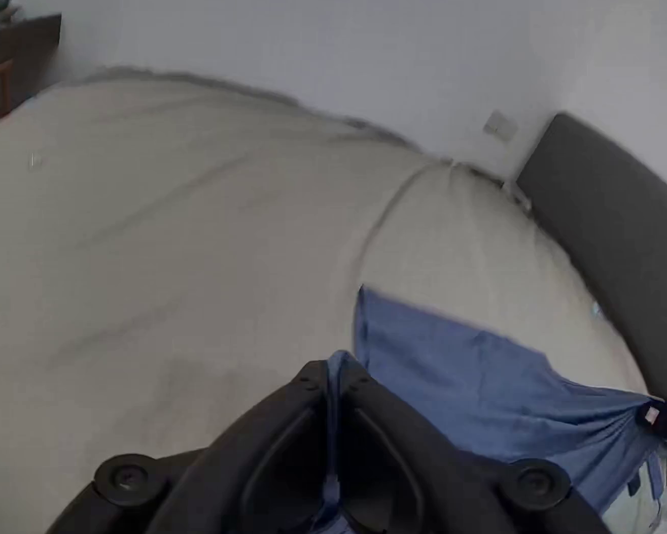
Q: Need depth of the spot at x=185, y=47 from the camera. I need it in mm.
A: 764 millimetres
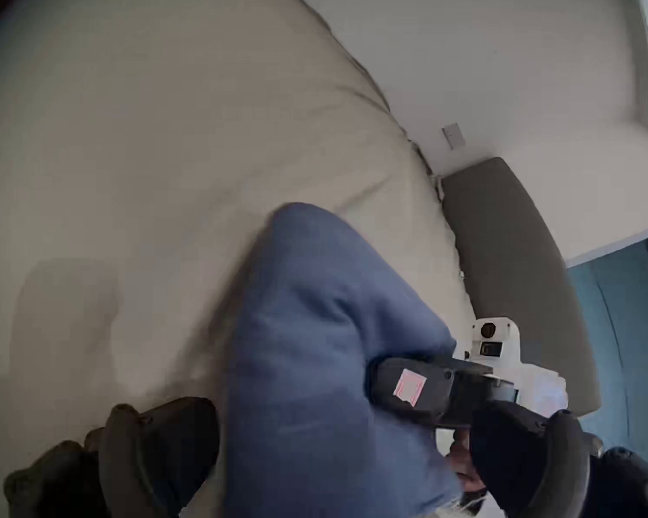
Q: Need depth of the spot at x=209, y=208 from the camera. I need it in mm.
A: 117 millimetres
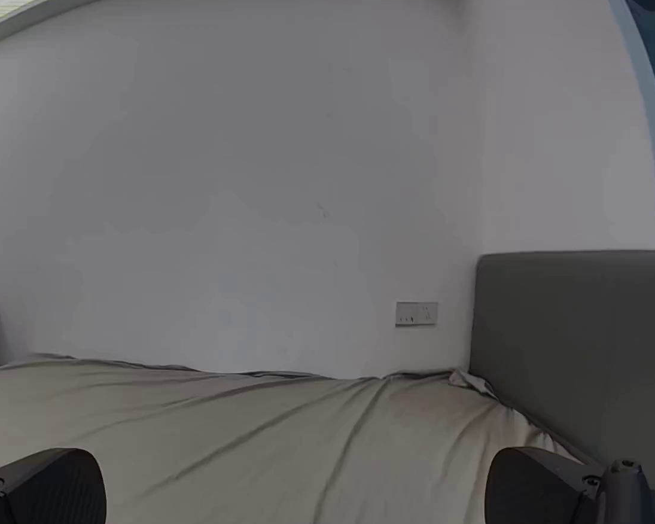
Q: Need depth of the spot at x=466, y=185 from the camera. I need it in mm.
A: 1338 millimetres
